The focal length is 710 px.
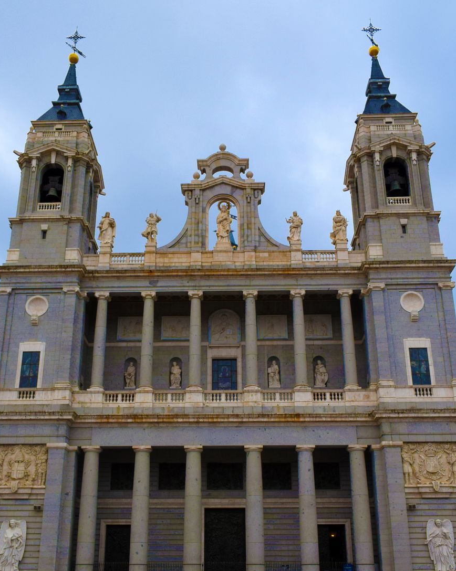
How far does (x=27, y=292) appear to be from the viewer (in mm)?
33392

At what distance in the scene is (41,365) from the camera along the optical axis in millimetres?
32029

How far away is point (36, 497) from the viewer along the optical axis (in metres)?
29.7

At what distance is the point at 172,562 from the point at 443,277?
1764 centimetres

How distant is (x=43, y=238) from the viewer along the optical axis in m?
34.5

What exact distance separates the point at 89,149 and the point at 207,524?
19483 mm

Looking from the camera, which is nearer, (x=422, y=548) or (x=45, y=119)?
(x=422, y=548)

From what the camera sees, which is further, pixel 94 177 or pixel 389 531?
pixel 94 177

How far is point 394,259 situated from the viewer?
33.6 metres

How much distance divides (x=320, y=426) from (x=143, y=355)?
862cm

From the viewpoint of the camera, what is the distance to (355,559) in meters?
29.6

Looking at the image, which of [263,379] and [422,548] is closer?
[422,548]

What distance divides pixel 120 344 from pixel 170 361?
270cm

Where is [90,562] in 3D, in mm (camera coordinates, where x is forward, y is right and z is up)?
(29231, -5628, -11348)

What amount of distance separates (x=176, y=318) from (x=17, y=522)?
1214 centimetres

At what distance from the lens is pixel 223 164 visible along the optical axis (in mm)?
36910

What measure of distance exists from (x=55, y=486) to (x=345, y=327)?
1453cm

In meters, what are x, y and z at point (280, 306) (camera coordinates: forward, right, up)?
(35.51, 2.63, -1.03)

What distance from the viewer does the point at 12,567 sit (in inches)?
1128

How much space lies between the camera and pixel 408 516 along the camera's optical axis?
95.5 ft

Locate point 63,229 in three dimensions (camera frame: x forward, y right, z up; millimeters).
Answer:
(34630, -8031, 2728)
